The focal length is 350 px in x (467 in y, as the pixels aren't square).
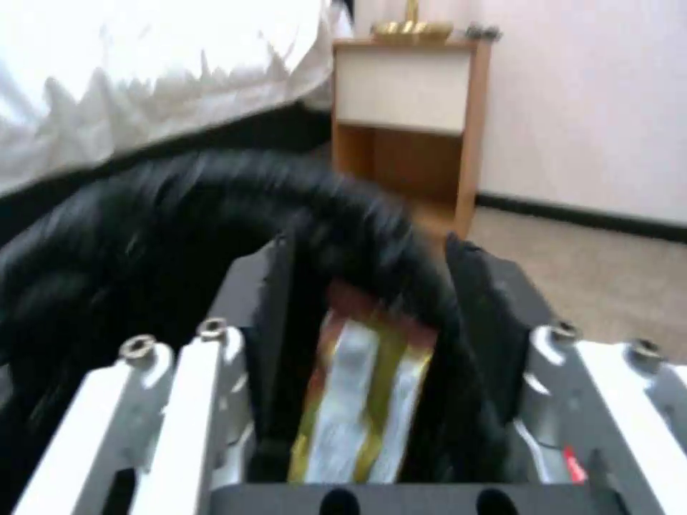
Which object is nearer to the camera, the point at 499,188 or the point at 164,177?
the point at 164,177

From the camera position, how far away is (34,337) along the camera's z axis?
154mm

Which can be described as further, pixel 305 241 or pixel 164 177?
pixel 305 241

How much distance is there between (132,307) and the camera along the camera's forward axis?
18.6cm

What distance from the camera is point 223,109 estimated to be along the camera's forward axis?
68.9cm

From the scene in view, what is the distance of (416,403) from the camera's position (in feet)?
0.669

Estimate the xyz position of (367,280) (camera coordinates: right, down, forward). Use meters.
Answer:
(0.014, 0.010, 0.213)

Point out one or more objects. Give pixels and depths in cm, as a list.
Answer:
- yellow-silver wrapper (358,400): 21.6 cm

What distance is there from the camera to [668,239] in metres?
1.058

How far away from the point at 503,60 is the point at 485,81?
16.7 cm

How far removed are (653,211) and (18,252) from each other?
4.678 ft

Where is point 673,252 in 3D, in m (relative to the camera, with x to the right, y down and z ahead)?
(0.975, -0.016, 1.017)

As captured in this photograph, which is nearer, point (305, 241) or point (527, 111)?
point (305, 241)

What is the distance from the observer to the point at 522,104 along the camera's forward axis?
1136 millimetres

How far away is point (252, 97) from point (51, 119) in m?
0.389

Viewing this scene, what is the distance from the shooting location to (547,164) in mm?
1150

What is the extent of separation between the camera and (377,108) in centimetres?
94.8

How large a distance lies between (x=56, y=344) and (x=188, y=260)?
2.59 inches
